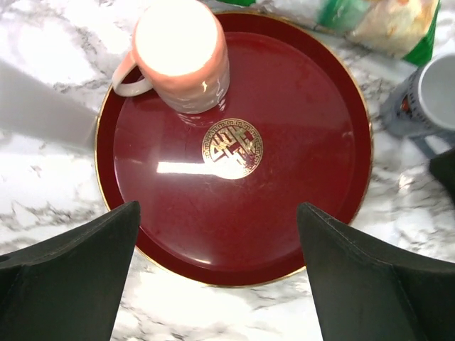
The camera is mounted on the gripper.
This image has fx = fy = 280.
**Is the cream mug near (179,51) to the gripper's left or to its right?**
Left

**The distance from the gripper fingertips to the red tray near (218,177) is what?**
173 millimetres

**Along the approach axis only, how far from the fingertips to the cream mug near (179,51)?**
153 millimetres

